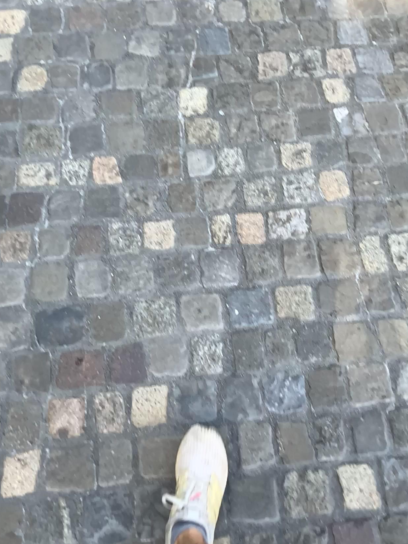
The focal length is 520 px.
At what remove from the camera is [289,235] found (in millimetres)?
1369

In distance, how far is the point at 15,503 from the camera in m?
1.12

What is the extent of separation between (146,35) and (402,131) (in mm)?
805

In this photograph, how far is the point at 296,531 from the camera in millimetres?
1131

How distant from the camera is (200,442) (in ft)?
3.73

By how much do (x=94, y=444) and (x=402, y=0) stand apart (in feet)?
5.27

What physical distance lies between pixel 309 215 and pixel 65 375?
29.1 inches

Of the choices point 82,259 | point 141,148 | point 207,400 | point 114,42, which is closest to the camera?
point 207,400

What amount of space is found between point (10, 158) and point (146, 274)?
1.61ft

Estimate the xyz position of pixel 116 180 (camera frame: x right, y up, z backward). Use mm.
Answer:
(-232, 243, -1389)

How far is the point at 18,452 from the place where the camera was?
1.15 metres

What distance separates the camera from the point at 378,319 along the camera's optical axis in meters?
1.30

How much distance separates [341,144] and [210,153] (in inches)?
14.7

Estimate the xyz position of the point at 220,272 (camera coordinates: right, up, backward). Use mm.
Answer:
(41, 0, -1322)

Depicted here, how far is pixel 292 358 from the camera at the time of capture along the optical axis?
1.26m

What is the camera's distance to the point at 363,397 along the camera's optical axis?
4.05ft

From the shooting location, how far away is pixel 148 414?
1.20 meters

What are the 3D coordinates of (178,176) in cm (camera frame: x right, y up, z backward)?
(-7, 26, -141)

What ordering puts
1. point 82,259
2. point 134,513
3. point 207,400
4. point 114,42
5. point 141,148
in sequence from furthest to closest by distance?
point 114,42 > point 141,148 > point 82,259 > point 207,400 > point 134,513

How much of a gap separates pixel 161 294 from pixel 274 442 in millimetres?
433

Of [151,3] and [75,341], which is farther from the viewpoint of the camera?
[151,3]

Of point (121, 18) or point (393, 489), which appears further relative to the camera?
point (121, 18)

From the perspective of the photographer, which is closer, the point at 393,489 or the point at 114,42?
the point at 393,489
